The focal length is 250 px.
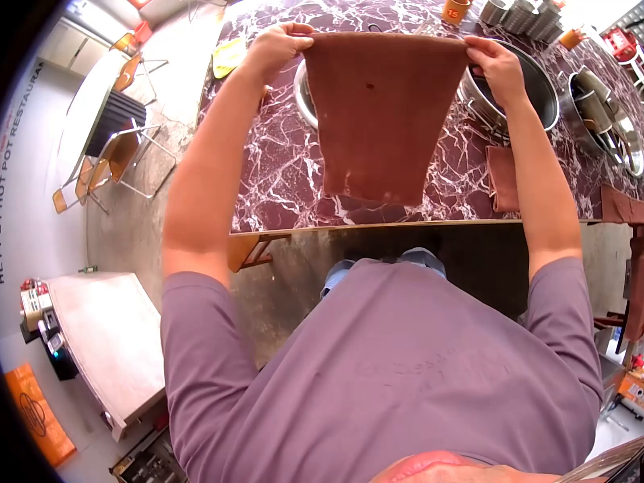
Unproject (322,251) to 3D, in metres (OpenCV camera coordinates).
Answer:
(0.003, 0.058, 1.454)

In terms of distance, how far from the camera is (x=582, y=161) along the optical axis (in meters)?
0.486

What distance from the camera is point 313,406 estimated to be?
19.2cm

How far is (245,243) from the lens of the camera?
103.9 centimetres

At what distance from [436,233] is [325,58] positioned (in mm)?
1210

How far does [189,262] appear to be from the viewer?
0.250 m

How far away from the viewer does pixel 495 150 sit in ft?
1.787

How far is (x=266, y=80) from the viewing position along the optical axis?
0.274m

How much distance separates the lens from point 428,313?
30.4 cm

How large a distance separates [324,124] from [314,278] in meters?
1.096

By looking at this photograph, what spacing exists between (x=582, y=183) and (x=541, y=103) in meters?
0.339

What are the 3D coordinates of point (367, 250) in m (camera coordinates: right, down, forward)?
(0.252, 0.050, 1.365)

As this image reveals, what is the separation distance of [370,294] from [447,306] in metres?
0.114

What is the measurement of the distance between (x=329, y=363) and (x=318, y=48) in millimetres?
437

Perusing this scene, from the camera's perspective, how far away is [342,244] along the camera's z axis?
4.715 feet

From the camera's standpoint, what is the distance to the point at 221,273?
0.273m

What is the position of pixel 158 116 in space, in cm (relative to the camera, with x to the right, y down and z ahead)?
(-156.0, -111.8, 168.3)
